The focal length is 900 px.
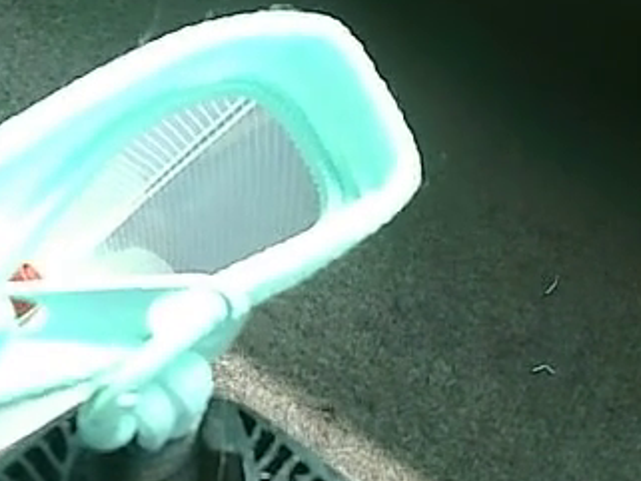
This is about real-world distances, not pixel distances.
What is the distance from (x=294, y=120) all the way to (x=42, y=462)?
6.3cm

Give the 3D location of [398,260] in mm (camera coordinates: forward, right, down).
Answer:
(317, 27, 7)

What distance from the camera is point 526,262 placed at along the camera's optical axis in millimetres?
324

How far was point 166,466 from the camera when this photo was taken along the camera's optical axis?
0.122m

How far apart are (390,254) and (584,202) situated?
7.4 centimetres

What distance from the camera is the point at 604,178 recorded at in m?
0.341

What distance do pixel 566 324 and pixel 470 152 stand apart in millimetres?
70

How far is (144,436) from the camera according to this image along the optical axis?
0.118 meters

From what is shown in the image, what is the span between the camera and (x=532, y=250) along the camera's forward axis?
1.069ft

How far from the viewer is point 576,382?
311 millimetres

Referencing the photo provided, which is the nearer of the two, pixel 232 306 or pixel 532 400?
pixel 232 306

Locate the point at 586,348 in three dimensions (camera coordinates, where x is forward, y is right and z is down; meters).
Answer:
(0.317, 0.090, 0.037)

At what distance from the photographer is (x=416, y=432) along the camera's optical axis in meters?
0.298

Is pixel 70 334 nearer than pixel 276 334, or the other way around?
pixel 70 334

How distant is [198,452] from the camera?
0.119m

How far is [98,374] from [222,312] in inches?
0.71

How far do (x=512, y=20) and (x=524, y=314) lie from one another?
0.117 metres

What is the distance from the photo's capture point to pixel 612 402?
12.24 inches

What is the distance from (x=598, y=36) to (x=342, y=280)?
0.144m

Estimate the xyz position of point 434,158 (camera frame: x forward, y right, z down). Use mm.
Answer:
(332, 40, -29)

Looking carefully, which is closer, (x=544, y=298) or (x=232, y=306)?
(x=232, y=306)
